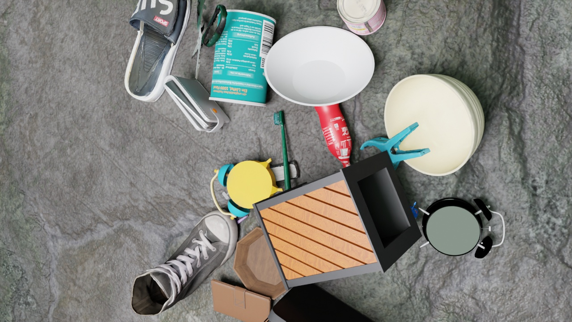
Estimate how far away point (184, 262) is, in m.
0.713
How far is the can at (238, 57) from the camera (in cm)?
70.2
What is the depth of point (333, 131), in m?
0.667
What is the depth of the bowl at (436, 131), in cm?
60.2
